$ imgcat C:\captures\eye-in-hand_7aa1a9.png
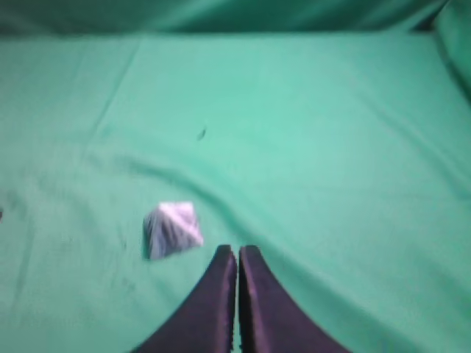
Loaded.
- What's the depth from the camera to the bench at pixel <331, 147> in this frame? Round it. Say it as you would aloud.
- forty-three centimetres
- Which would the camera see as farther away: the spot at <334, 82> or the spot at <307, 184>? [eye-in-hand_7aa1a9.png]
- the spot at <334, 82>
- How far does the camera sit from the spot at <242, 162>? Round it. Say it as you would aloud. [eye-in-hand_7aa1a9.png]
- forty-three centimetres
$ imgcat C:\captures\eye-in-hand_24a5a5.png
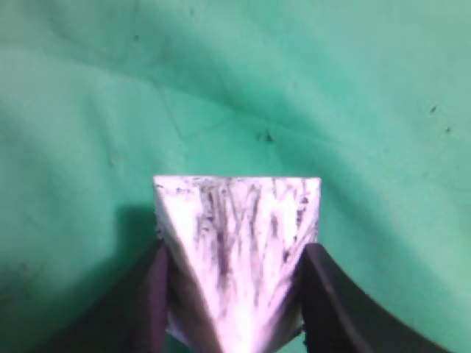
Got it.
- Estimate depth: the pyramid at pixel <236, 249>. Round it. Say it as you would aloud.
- eleven centimetres
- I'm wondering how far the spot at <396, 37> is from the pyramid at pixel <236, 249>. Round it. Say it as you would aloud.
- fifteen centimetres
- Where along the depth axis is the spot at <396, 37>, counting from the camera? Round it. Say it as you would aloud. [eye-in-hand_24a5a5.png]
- nineteen centimetres
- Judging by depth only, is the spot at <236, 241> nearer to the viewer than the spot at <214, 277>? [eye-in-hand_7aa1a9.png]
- nope
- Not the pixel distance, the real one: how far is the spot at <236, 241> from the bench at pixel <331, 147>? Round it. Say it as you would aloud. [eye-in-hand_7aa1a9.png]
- sixteen centimetres
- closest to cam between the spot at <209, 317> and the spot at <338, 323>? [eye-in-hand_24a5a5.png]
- the spot at <338, 323>
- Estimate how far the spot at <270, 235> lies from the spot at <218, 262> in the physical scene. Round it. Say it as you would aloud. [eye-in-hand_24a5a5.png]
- two centimetres
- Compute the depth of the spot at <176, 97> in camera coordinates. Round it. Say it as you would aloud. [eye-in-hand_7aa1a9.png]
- forty-eight centimetres
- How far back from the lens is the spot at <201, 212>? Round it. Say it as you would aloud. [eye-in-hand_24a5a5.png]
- eleven centimetres
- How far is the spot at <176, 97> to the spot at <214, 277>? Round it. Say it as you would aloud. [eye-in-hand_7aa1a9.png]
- forty-two centimetres
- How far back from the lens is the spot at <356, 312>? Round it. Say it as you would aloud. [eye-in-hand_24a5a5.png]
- eight centimetres
